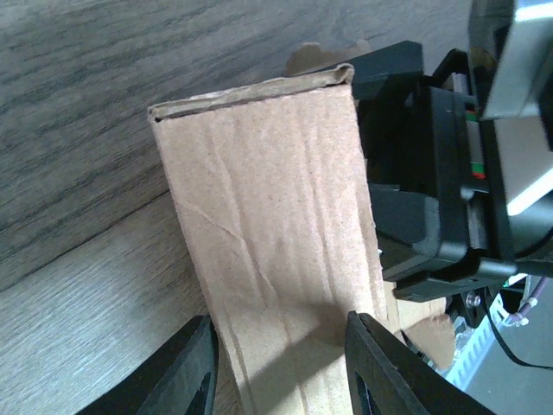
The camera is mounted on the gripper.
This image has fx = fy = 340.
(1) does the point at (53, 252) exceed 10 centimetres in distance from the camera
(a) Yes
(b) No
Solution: a
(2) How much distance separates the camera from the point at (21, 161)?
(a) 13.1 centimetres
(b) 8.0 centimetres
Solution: a
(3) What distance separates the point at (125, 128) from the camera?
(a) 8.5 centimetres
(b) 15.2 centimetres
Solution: b
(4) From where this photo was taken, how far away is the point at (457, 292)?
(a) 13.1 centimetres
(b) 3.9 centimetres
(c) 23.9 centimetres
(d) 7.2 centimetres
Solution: a
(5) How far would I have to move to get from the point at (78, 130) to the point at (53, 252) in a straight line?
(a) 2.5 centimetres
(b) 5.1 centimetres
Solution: b
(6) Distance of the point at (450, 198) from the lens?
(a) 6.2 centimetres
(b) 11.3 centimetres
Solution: b
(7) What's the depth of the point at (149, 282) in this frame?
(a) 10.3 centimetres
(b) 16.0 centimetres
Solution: b
